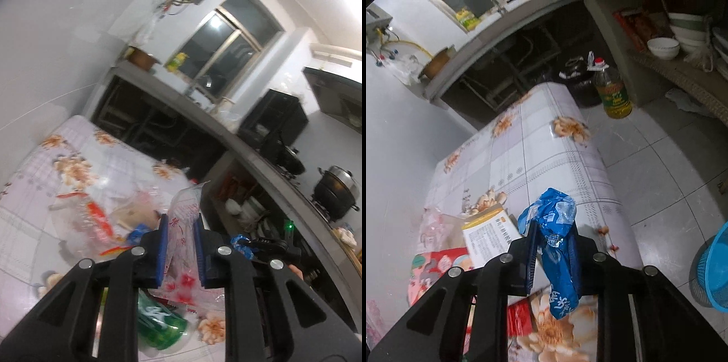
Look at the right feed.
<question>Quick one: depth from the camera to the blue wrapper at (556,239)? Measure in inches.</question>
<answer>around 4.1in</answer>
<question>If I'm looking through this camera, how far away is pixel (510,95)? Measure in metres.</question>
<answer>around 1.325m</answer>
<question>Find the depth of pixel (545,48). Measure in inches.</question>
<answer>around 36.0in</answer>
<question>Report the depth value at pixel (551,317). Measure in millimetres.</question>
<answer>around 151mm</answer>
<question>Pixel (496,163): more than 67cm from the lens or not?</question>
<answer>nope</answer>
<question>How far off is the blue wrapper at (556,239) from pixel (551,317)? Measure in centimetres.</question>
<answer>around 13.1cm</answer>
